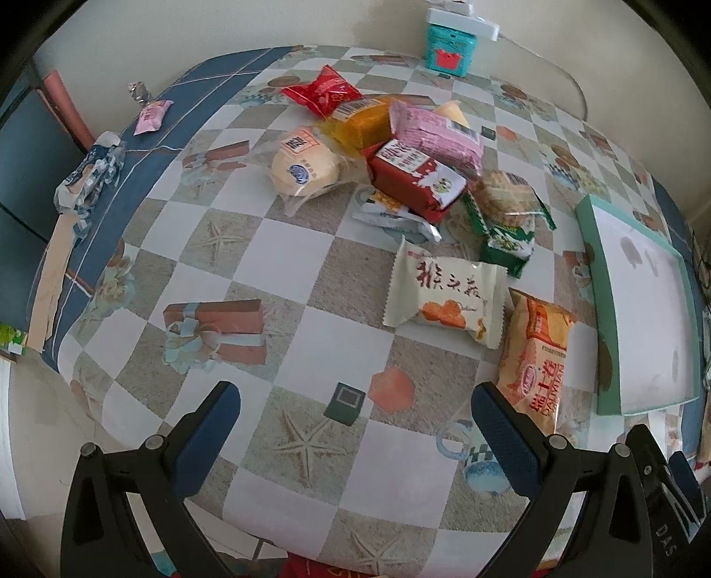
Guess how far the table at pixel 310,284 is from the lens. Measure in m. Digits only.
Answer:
0.197
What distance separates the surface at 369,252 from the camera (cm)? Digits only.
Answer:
20.5
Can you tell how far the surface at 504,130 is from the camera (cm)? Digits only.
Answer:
26.1
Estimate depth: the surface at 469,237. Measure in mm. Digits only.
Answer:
210
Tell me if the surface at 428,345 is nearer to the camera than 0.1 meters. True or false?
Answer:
False.
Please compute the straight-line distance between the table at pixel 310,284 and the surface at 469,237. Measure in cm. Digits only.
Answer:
13.5
